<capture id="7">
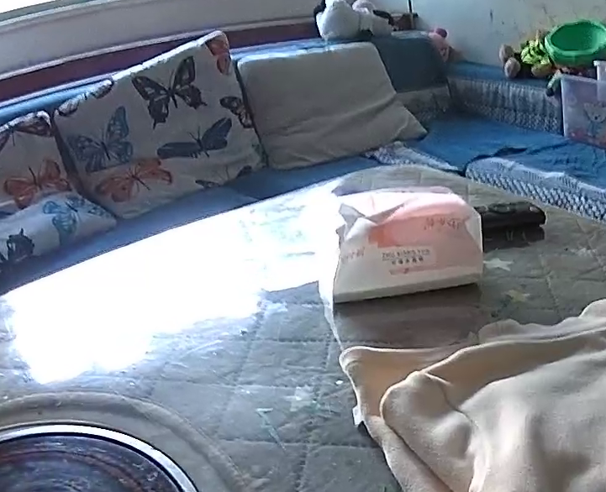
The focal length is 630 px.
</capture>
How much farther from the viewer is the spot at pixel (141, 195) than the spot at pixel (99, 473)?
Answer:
roughly 1.48 m
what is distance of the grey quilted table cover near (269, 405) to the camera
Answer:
roughly 0.36 m
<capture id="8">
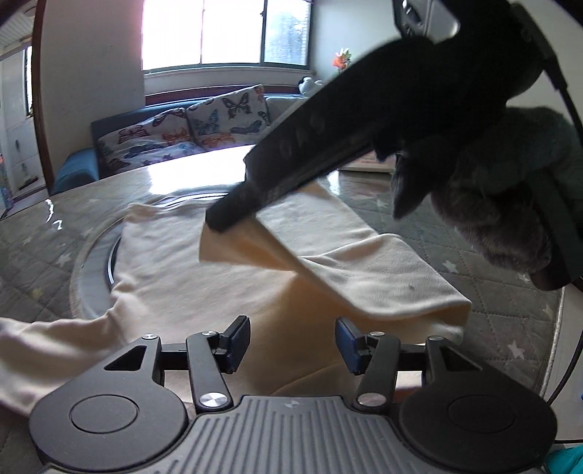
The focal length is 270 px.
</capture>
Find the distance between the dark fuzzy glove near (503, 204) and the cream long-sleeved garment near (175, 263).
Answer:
roughly 0.26 m
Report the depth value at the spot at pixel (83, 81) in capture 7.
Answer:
roughly 2.01 m
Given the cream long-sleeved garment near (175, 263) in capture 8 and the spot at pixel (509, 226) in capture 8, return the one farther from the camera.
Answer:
the cream long-sleeved garment near (175, 263) in capture 8
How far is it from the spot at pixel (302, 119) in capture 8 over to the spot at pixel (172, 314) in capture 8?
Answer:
roughly 0.18 m
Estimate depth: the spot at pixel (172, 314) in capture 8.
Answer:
roughly 0.20 m
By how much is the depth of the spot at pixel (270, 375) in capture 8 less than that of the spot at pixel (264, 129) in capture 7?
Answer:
1.96 m
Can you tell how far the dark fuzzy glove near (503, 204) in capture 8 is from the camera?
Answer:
roughly 0.08 m
